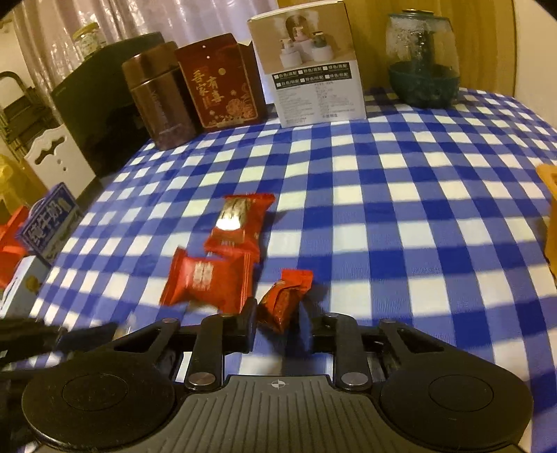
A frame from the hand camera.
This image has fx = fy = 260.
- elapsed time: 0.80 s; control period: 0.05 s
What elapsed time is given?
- 0.80 s
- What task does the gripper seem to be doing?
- It seems to be picking up small wrapped items from a table.
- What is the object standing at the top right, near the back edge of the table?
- It is a glass jar with a lid.
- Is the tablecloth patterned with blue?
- Yes, it is.
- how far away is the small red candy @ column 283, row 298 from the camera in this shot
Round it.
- Maybe 14 cm.
